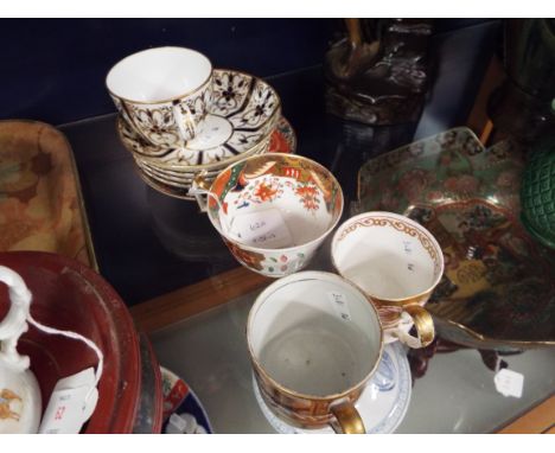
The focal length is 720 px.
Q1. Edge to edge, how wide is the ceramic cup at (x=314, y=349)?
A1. 0.080 m

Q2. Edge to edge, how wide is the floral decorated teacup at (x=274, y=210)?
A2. 0.091 m

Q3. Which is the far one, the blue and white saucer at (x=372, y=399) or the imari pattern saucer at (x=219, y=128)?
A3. The imari pattern saucer

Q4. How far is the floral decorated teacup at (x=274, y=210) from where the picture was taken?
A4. 0.501 m

